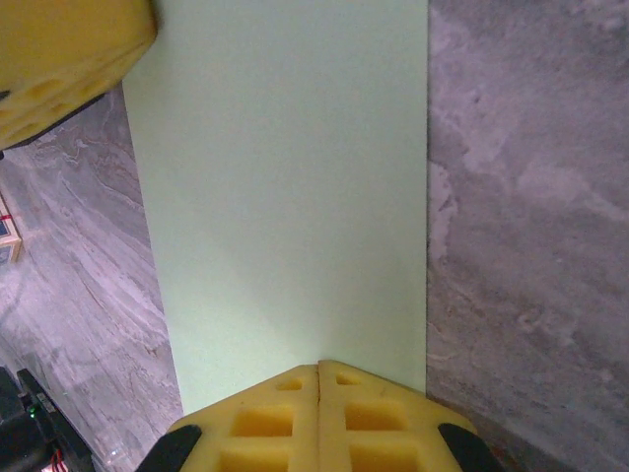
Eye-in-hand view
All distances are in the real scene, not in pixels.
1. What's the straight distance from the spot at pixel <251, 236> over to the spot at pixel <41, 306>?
11.3 in
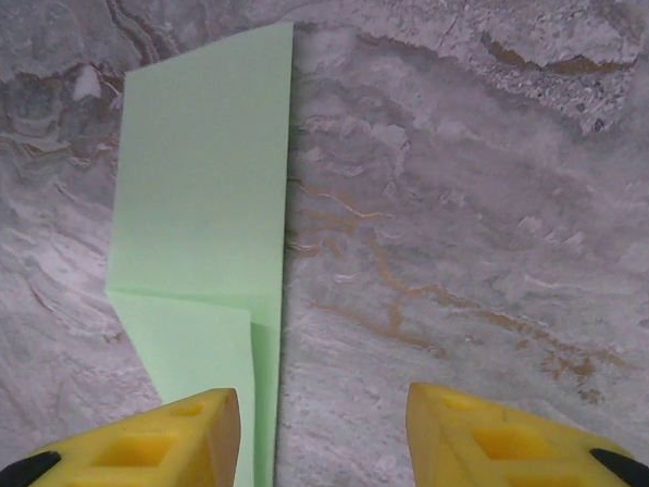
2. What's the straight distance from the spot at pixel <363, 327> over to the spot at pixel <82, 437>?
3.4 in
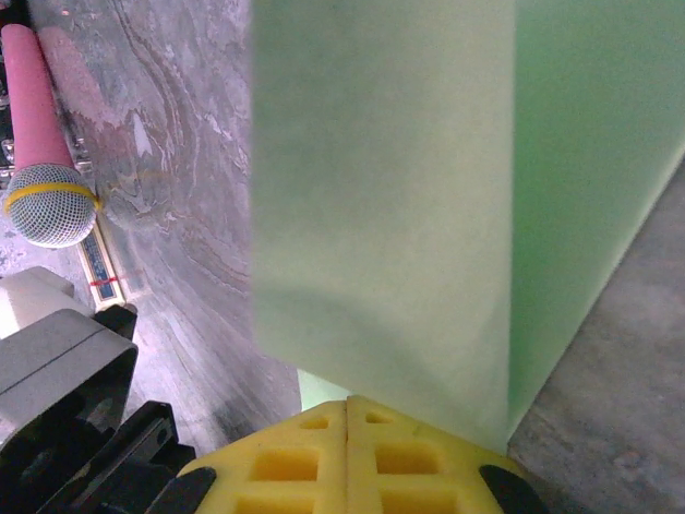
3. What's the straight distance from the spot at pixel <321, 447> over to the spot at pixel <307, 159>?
2.2 in
